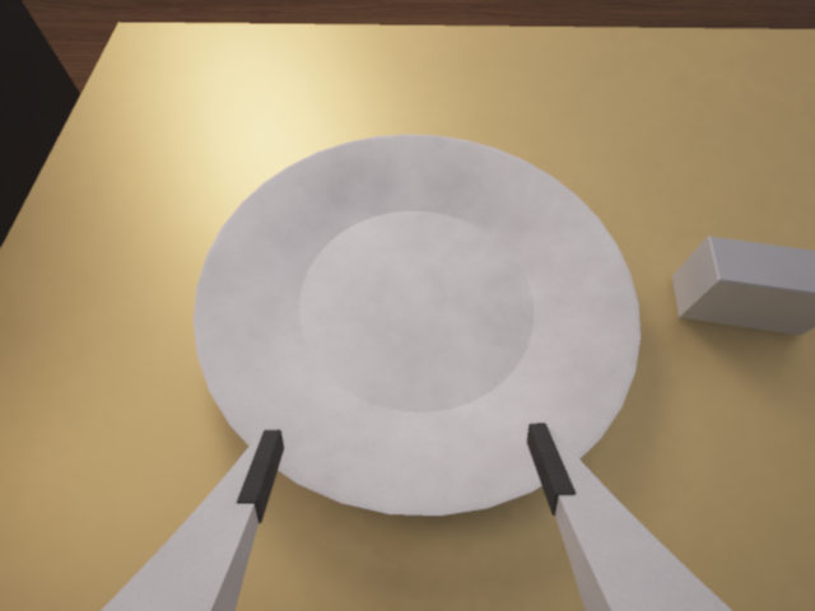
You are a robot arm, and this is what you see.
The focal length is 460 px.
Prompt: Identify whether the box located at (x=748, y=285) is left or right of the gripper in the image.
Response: right

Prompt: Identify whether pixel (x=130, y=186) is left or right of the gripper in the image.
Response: left

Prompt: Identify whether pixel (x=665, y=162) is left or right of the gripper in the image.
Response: right

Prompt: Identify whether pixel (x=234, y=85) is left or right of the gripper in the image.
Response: left

